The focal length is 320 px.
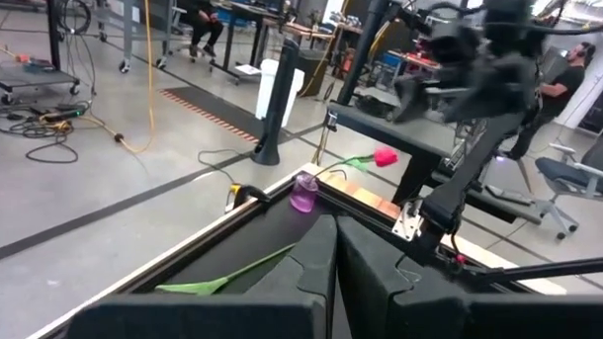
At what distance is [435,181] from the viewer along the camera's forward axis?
1.08 m

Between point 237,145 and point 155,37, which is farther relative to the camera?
point 155,37

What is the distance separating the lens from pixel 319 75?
471.1 centimetres

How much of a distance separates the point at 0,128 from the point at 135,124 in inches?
33.02

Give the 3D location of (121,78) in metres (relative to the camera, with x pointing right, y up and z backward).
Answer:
(-1.947, 0.981, -3.486)

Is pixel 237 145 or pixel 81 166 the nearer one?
pixel 81 166

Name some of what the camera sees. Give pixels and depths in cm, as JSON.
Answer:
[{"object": "green leaf", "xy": [226, 279], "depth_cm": 54.3}]

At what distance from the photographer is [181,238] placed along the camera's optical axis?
174.2 cm

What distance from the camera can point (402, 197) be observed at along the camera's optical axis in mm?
1120

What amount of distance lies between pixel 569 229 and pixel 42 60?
17.030ft

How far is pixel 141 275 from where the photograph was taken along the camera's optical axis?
49.8cm

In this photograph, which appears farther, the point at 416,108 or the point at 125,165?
the point at 125,165

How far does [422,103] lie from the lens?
456mm

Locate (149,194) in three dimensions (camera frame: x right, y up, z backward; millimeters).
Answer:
(-941, -154, -2000)

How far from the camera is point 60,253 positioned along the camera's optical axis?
4.847ft

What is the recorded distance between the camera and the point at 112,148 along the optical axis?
2.33 m

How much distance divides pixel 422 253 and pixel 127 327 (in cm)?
78.7

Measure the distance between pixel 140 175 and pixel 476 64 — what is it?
2167mm
